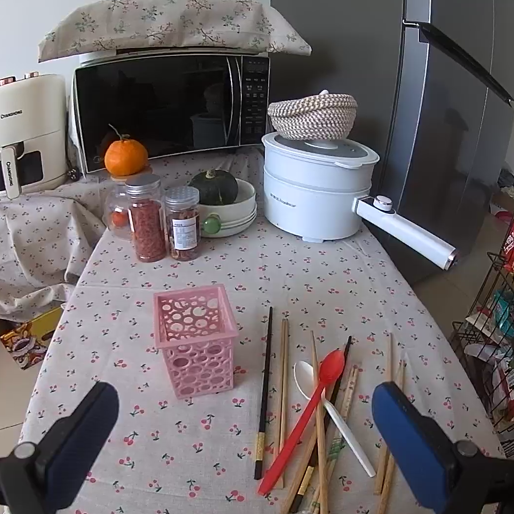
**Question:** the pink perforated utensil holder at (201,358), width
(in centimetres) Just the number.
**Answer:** 7.1

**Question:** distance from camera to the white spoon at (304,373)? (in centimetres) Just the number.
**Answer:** 35.0

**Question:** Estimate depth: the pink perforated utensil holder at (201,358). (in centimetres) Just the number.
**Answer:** 29.0

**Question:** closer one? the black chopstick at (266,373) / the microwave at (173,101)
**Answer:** black chopstick

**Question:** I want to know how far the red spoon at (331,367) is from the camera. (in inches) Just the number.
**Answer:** 13.2

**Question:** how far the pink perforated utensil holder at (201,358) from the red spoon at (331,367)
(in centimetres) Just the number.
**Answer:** 15.2

